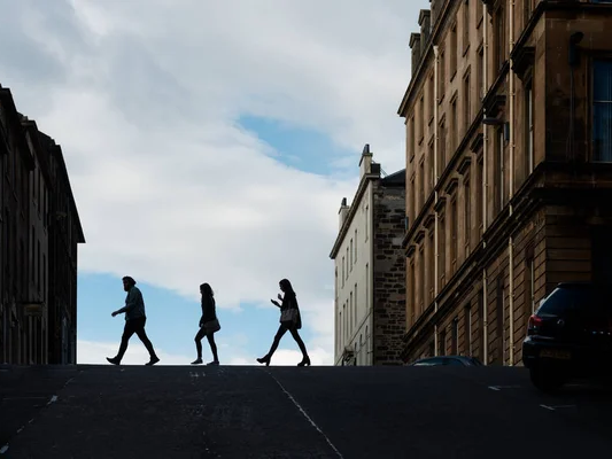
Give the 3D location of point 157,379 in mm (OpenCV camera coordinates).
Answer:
(-2312, 2339, 27095)

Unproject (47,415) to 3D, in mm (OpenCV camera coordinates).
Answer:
(-3233, 2335, 21726)

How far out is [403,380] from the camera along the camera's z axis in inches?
1077

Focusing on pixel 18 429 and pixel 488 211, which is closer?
pixel 18 429

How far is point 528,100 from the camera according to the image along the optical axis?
4902 cm

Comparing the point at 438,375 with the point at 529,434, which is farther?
the point at 438,375

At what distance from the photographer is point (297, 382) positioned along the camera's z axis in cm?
2692

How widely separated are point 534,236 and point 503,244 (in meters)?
3.81

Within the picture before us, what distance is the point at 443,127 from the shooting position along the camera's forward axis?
65091 mm

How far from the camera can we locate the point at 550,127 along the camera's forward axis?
46206 mm

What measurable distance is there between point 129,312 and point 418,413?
42.1ft

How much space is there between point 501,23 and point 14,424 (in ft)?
116

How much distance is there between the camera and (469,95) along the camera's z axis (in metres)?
59.3

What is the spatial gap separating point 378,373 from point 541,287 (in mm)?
17091

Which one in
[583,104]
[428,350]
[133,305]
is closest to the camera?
[133,305]

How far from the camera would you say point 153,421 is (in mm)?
21013

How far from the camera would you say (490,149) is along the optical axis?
53.7 meters

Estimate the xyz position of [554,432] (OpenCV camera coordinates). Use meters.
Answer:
(2.93, 2.39, 20.45)

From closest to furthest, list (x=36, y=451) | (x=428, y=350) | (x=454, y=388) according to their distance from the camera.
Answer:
(x=36, y=451)
(x=454, y=388)
(x=428, y=350)

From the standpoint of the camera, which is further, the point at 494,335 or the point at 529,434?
the point at 494,335

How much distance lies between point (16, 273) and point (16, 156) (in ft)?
14.9

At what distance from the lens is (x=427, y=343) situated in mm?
65844

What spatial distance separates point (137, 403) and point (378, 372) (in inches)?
295
